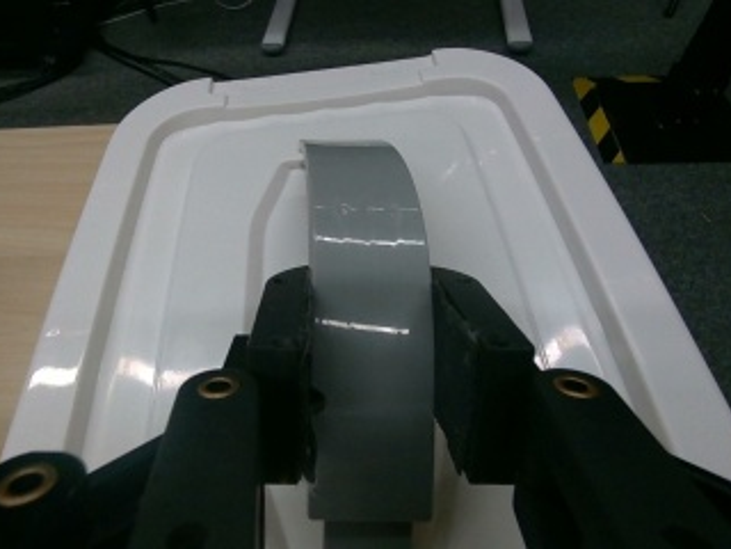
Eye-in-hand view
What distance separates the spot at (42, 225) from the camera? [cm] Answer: 29 cm
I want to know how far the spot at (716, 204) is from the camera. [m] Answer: 1.21 m
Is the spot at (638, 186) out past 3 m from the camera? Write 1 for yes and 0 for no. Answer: 0
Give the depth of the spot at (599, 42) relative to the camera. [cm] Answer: 158 cm
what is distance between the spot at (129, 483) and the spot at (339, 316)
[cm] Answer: 4 cm
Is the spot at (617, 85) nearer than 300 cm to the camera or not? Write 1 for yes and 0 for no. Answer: 1
